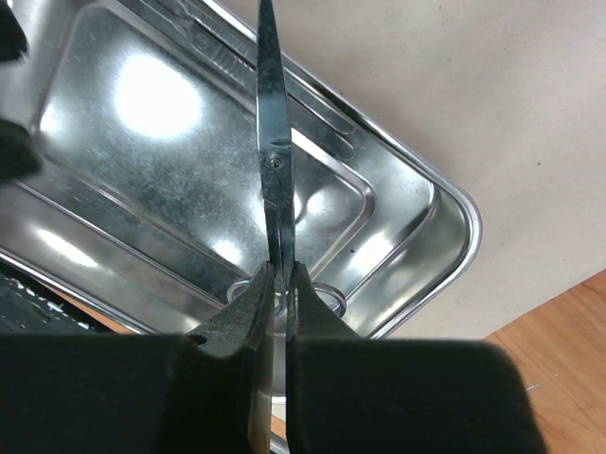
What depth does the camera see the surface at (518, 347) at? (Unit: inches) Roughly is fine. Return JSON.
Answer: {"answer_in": 9}
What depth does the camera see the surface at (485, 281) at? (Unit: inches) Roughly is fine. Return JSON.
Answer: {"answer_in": 8}
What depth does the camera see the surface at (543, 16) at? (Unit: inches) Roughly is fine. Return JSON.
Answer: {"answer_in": 6}
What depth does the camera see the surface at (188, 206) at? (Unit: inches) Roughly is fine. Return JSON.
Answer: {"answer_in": 8}
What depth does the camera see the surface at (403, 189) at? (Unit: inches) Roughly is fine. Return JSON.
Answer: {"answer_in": 7}
